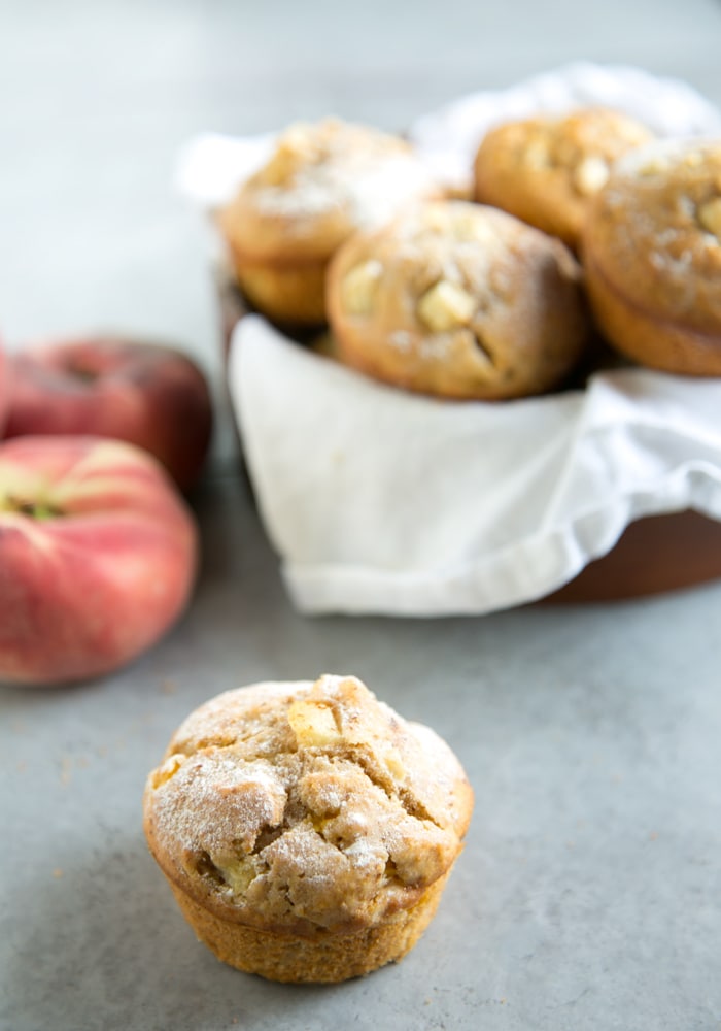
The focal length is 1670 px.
**Question:** At what distance from the camera does the muffin located at (305, 827) appear, in centimetres? Number only.
**Answer:** 36.4

**Question:** Distance of the peach located at (115, 398) from the lens, in centimetres? Number only.
**Answer:** 53.3

**Question:** Find the depth of the spot at pixel (245, 525). [centimetres] Number only.
**Answer:** 55.3

**Question:** If you measured straight from the spot at pixel (614, 454) to the muffin base located at (313, 951) with a ruler, what would you get, in centimetres? Number only.
**Answer:** 15.2

**Question:** Figure out whether the spot at pixel (506, 360) or the muffin base located at (313, 951) is nearer the camera.
**Answer:** muffin base located at (313, 951)

